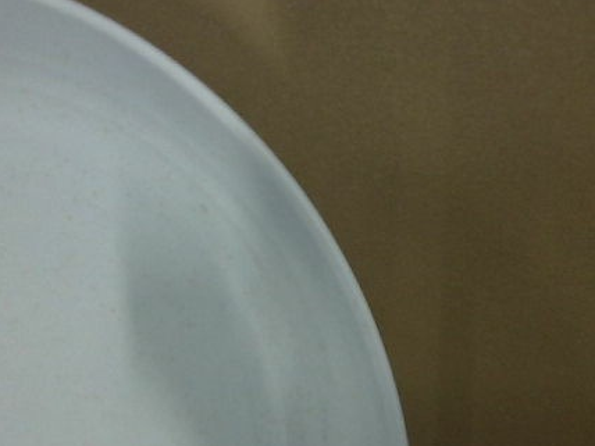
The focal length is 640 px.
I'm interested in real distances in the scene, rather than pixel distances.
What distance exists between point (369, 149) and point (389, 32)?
27 millimetres

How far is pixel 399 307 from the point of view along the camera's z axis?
15.1cm

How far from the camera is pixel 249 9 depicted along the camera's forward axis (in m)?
0.149

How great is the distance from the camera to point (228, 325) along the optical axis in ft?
0.497

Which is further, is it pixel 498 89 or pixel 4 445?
pixel 4 445

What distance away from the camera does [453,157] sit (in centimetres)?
14.5

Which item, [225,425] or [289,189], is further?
[225,425]

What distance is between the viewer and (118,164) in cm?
15.0

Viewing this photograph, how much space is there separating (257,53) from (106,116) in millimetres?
37

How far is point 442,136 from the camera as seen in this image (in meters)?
0.145

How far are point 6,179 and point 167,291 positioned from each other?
0.047 metres

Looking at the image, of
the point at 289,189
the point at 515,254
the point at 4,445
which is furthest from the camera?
the point at 4,445

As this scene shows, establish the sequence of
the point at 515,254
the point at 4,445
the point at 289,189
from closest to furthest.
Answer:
the point at 289,189 < the point at 515,254 < the point at 4,445

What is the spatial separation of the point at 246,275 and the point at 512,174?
0.211ft

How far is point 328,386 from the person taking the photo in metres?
0.140

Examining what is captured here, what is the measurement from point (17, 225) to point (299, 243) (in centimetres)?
7.4

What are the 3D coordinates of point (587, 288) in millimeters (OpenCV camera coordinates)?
(66, 15, 143)

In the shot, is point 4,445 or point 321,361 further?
point 4,445

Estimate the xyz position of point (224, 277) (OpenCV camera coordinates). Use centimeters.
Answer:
(-1.7, 1.2, 14.9)

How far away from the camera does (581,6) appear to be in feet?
0.446

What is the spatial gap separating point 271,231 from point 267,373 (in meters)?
0.036

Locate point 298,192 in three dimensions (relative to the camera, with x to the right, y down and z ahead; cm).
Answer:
(0.0, -0.6, 12.3)

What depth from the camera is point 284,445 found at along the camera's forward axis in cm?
15.2
